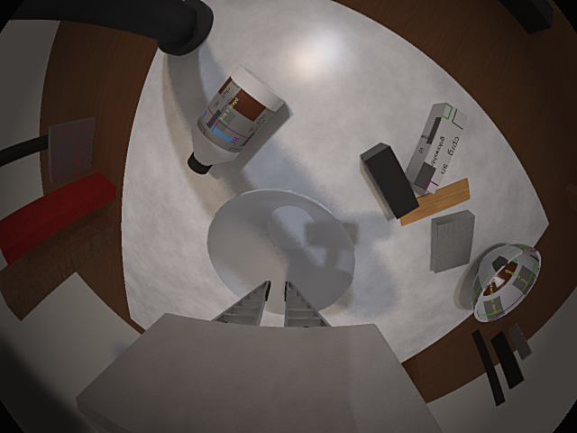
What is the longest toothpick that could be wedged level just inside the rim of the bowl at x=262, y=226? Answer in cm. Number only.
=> 15.8
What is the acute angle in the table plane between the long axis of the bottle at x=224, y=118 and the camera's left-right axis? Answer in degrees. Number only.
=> 46
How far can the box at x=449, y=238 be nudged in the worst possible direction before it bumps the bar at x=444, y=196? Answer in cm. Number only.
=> 0.7
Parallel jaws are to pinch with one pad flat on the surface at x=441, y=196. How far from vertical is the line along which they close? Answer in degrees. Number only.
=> 0
